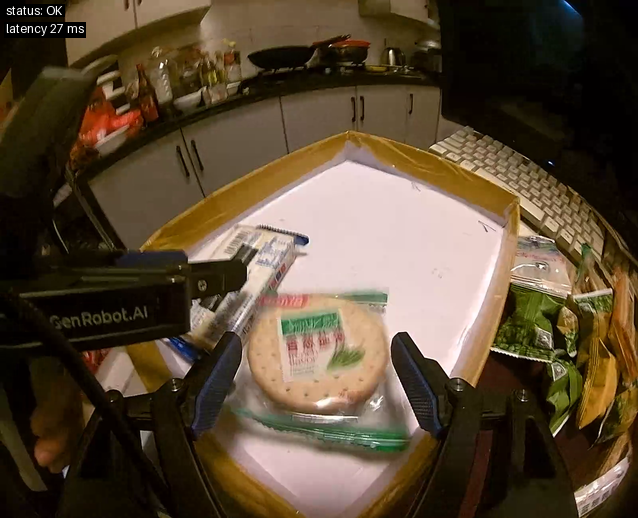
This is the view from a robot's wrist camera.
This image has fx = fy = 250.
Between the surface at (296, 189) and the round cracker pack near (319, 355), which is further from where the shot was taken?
surface at (296, 189)
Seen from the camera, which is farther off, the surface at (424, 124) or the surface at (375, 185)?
surface at (424, 124)
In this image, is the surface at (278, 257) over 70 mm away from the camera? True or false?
True.
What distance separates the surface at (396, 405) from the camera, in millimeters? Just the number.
109
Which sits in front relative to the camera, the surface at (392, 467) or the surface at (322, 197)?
surface at (392, 467)
